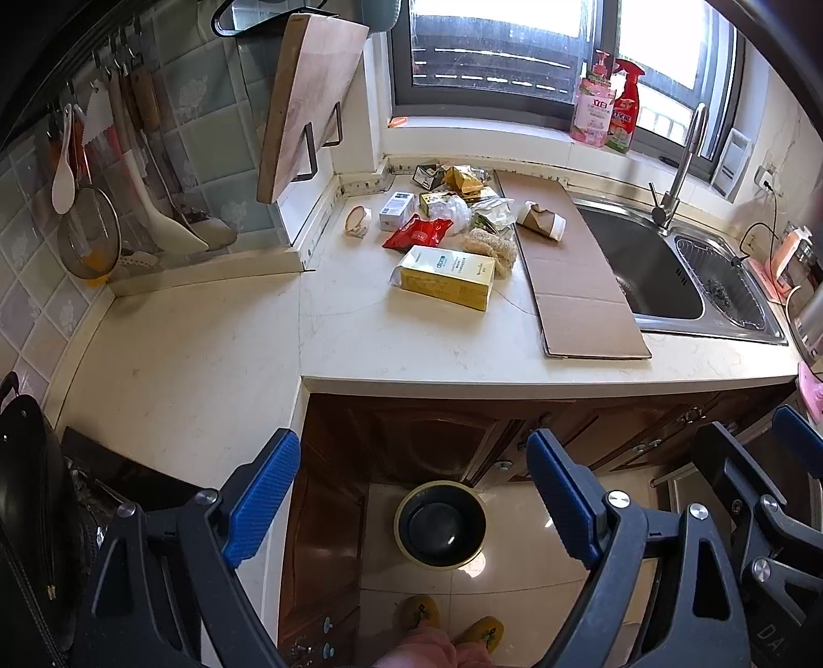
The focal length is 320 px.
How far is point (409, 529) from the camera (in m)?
0.870
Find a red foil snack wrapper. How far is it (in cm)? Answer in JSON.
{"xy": [418, 233], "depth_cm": 44.2}
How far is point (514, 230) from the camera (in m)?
0.502
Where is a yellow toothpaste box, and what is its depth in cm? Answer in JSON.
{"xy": [455, 277], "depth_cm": 37.9}
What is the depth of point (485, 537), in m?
0.673
